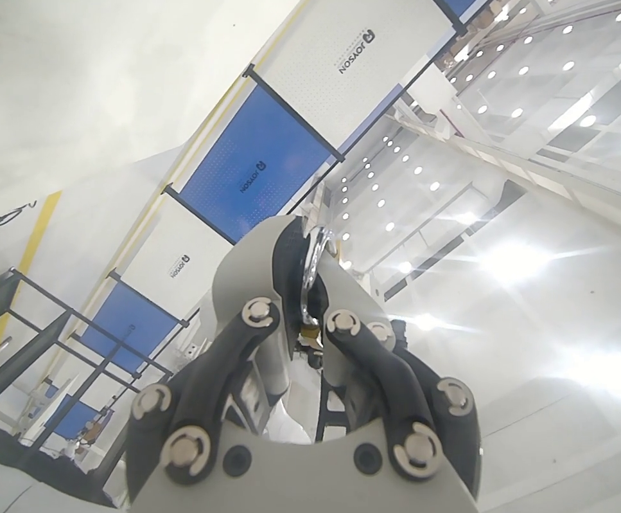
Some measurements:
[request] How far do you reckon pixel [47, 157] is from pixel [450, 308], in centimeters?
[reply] 689.6
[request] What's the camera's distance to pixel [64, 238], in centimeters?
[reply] 210.2
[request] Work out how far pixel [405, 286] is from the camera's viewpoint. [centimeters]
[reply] 738.9
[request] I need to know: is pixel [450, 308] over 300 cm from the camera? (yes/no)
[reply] yes
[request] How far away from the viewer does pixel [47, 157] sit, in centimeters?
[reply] 25.1
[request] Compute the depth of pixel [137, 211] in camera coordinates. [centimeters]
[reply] 318.4
